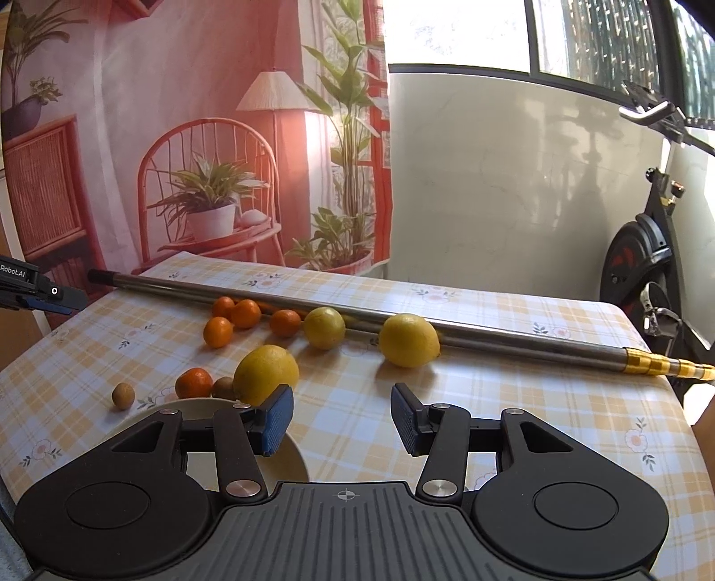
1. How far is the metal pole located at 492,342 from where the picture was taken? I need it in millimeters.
approx. 340 millimeters
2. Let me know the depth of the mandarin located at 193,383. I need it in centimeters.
approx. 28.7 centimeters
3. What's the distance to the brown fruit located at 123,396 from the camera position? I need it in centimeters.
approx. 28.3 centimeters
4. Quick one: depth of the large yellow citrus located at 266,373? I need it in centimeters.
approx. 27.6 centimeters
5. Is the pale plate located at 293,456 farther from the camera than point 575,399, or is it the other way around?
point 575,399
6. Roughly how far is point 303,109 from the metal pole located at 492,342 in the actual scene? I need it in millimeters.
approx. 871 millimeters
